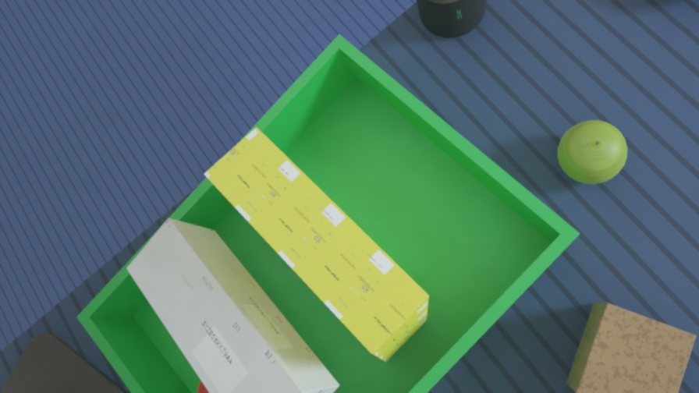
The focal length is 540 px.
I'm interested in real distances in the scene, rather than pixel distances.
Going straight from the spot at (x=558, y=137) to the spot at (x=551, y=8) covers 14.5 cm.
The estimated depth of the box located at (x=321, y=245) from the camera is 42.3 cm.
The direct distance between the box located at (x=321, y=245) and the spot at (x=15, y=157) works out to 186.1 cm.
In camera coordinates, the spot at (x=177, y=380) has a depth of 59.4 cm.
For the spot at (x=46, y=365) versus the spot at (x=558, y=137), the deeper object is the spot at (x=46, y=365).
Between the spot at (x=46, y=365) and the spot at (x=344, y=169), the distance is 42.0 cm.
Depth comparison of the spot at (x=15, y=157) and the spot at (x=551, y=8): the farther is the spot at (x=15, y=157).
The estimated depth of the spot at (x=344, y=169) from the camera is 60.2 cm.
